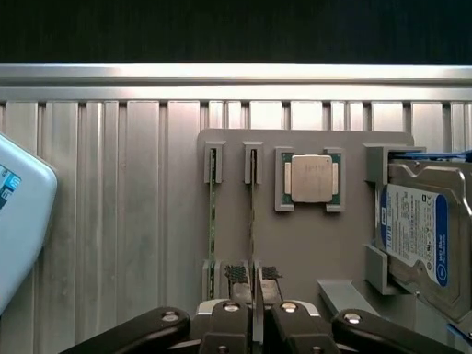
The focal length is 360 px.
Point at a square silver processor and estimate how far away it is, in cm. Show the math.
Position in the image: (311, 169)
Endpoints: (311, 154), (311, 202)
Size in the image = 202 − 154 = 48 px
True size ≈ 4.3 cm
Depth = focal length × true size ÷ size in the image = 360 × 4.3 ÷ 48 = 32.2 cm
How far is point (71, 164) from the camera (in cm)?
35.0
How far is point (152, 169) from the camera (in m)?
0.35
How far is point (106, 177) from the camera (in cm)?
35.0
